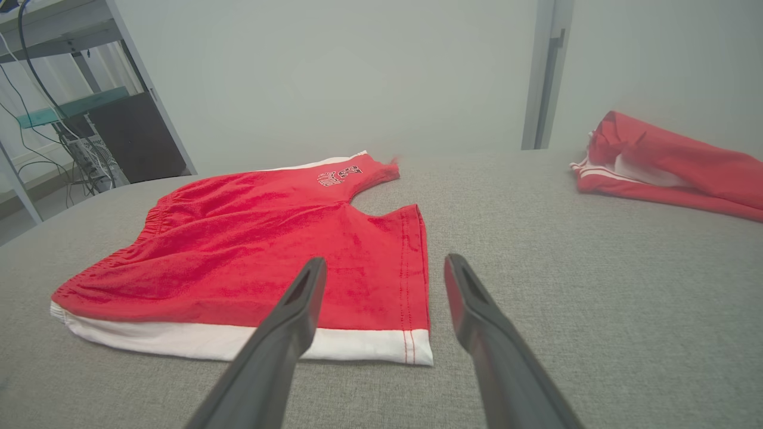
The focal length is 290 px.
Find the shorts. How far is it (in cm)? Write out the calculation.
Location: (268, 250)
Opposite edges: (116, 251), (427, 259)
Size in the image = √((427 − 116)² + (259 − 251)²) = 311 px
Actual size ≈ 28.0 cm
Depth = focal length × actual size / size in the image = 290 × 28.0 / 311 = 26.1 cm
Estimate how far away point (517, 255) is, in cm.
23.6
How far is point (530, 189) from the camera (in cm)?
31.8
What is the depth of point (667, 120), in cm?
61.6
